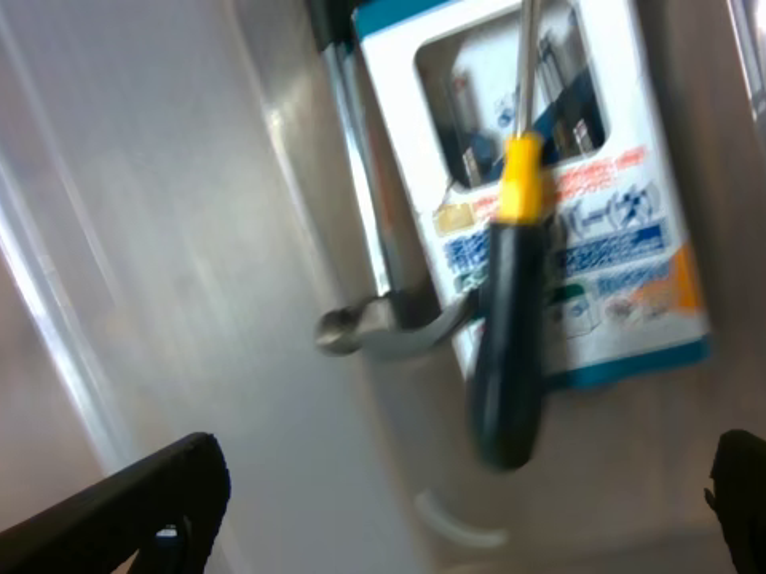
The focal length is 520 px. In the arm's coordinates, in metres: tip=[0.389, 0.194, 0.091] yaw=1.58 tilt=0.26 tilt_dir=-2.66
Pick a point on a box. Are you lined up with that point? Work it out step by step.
Box: at (626, 310)
Spot straight below the gripper: (484, 364)
Offset right in the image ≈ 0.041 m
Offset up in the image ≈ 0.016 m
Image right, in the arm's axes = (cos(yaw), sin(yaw)) = (cos(1.58), sin(1.58)) = (-0.009, 1.000)
Image up, in the arm's axes = (-sin(yaw), cos(yaw)) = (-1.000, -0.009)
Move = offset right * image right + offset up * image up = 0.041 * (-0.009, 1.000) + 0.016 * (-1.000, -0.009) = (-0.016, 0.041) m
New position = tip + move = (0.389, 0.194) + (-0.016, 0.041) = (0.373, 0.235) m
Distance to move = sqrt((-0.016)^2 + 0.041^2) = 0.044 m
Lined up (within 0.02 m)? 0.044 >= 0.02, so no
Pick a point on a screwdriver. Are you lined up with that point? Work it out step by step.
Screwdriver: at (505, 391)
Spot straight below the gripper: (484, 364)
Offset right in the image ≈ 0.006 m
Offset up in the image ≈ -0.008 m
Image right, in the arm's axes = (cos(yaw), sin(yaw)) = (cos(1.58), sin(1.58)) = (-0.009, 1.000)
Image up, in the arm's axes = (-sin(yaw), cos(yaw)) = (-1.000, -0.009)
Move = offset right * image right + offset up * image up = 0.006 * (-0.009, 1.000) + (-0.008) * (-1.000, -0.009) = (0.008, 0.006) m
New position = tip + move = (0.389, 0.194) + (0.008, 0.006) = (0.397, 0.200) m
Distance to move = sqrt(0.008^2 + 0.006^2) = 0.010 m
Lined up (within 0.02 m)? 0.010 < 0.02, so yes
